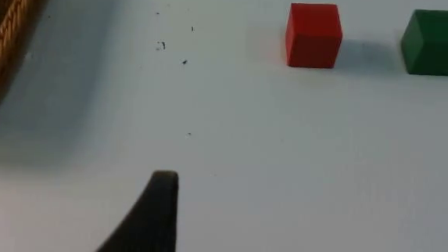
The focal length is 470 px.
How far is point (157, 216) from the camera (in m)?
0.090
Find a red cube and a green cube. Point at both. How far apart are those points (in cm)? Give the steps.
Red cube: at (313, 36), depth ≈ 48.7 cm
Green cube: at (426, 41), depth ≈ 47.2 cm
Difference in the image plane ≈ 10.6 cm
Depth difference = 48.7 - 47.2 = 1.5 cm
Distance = √(difference in the image plane² + depth difference²) = √(10.6² + 1.5²) = 10.7 cm
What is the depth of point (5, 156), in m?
0.457
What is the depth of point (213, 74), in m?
0.523
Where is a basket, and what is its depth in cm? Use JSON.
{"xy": [22, 13], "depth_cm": 50.3}
